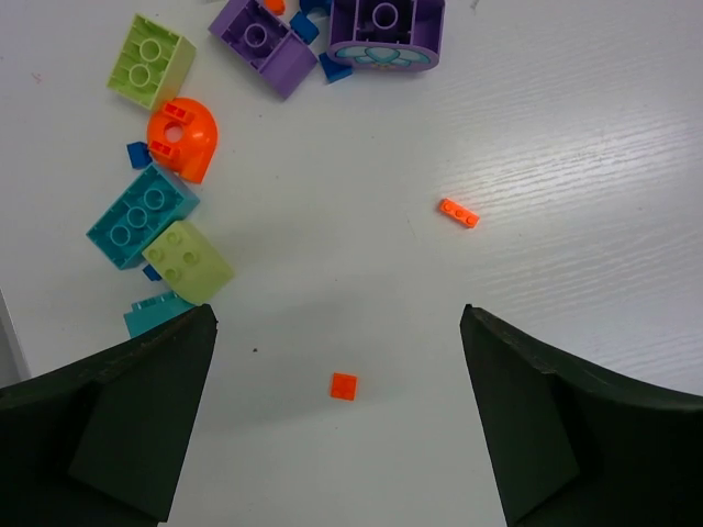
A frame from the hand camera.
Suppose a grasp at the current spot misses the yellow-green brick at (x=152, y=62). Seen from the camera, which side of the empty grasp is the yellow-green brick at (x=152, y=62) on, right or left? Left.
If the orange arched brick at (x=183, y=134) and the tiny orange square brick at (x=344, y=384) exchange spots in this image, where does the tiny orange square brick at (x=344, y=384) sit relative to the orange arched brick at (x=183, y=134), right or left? Left.
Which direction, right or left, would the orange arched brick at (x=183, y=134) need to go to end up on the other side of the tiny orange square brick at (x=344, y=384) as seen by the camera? Right.
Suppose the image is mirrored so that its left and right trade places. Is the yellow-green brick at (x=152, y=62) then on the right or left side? Right.
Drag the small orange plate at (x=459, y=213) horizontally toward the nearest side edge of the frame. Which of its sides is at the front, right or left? Right.
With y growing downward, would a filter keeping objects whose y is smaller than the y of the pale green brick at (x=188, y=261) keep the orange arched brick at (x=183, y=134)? Yes.
